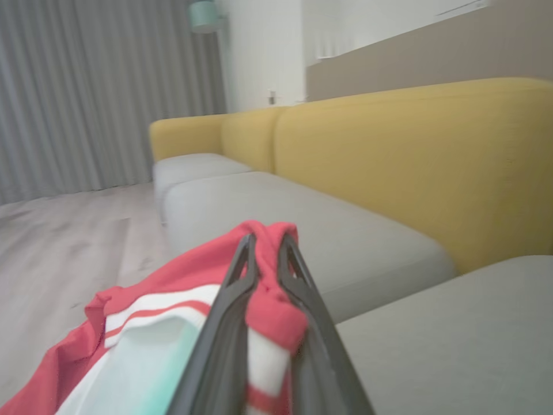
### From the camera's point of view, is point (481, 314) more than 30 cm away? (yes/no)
yes

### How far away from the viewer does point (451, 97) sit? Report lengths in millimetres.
It's about 669 mm away.

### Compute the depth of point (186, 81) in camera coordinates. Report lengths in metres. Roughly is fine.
Roughly 3.25 m.

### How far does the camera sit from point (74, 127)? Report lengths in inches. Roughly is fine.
I'd say 114 in.

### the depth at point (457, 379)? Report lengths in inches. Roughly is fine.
10 in from the camera.

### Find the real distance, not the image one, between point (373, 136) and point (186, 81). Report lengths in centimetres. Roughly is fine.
roughly 299 cm

